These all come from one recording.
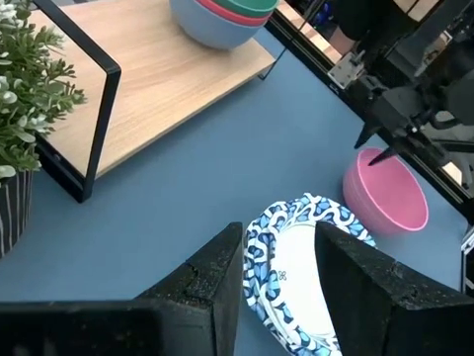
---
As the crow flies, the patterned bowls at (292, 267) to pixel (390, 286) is 0.33 m.
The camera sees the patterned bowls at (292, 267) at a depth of 0.38 m.
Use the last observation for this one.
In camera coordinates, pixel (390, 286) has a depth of 0.06 m.
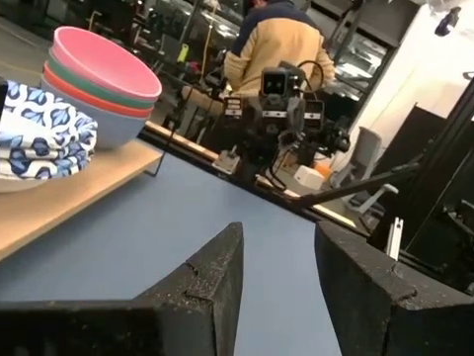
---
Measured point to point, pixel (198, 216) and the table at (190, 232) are 0.06 m apart.
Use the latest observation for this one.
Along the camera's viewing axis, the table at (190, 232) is 0.49 m out.
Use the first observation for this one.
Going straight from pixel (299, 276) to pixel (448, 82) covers 0.30 m.
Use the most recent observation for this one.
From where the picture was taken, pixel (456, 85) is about 4.61 m away.
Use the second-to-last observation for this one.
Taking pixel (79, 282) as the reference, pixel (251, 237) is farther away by 0.05 m.
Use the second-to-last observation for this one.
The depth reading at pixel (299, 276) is 0.38 m.
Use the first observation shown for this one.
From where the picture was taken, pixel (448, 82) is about 0.38 m away.
